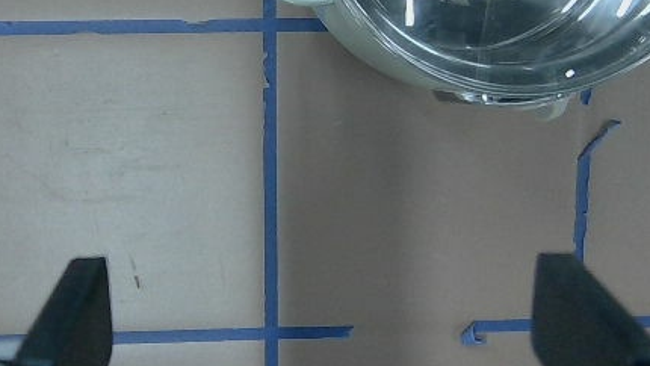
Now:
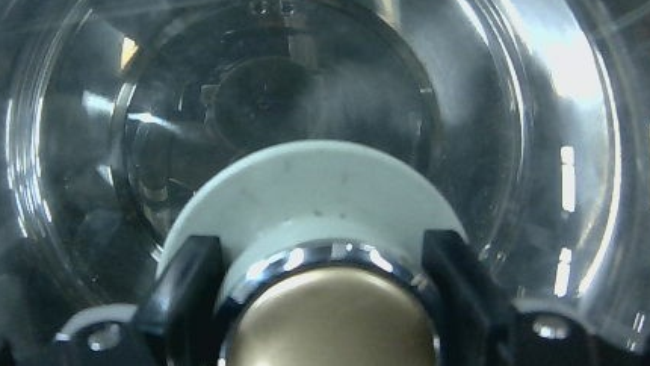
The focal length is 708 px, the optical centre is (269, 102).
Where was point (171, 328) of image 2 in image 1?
on the gripper
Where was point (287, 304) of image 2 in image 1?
out of view
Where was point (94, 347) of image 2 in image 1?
on the gripper
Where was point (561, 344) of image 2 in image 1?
on the gripper
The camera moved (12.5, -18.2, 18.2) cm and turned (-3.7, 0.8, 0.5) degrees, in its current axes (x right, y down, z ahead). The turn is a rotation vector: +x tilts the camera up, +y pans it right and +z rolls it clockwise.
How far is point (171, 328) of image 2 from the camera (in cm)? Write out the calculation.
Match in image 1: it moves with the camera, so can't triangulate
Depth by eye: about 11.3 cm
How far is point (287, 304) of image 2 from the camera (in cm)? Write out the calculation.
Match in image 1: out of view, so can't triangulate
Depth by eye: about 12.3 cm
